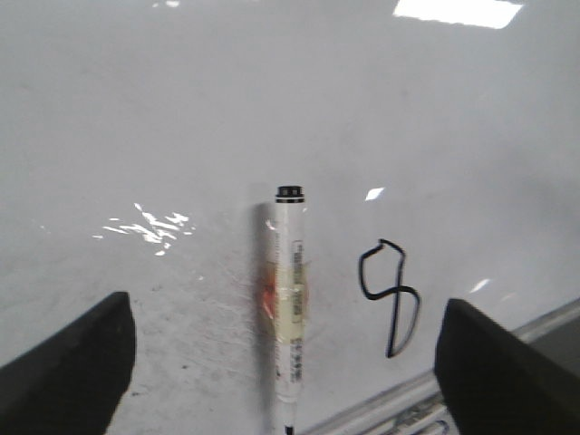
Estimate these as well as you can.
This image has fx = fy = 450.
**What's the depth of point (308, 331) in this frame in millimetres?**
278

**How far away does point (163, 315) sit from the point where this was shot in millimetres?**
227

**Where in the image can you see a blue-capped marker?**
not visible

